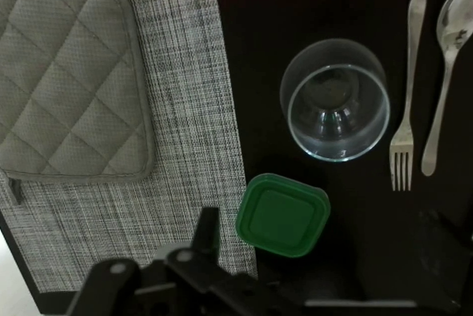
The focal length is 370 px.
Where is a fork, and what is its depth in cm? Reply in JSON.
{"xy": [404, 135], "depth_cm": 36.5}
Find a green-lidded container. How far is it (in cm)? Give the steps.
Location: (282, 215)
Edge pixels: (241, 202), (323, 230)
Size in the image = sqrt((323 - 241)^2 + (230 - 202)^2) = 87 px
Real size ≈ 9.1 cm
Depth = focal length * real size / size in the image = 370 * 9.1 / 87 = 38.7 cm
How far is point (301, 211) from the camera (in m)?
0.383
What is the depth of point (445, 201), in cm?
39.2
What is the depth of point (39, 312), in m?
0.575
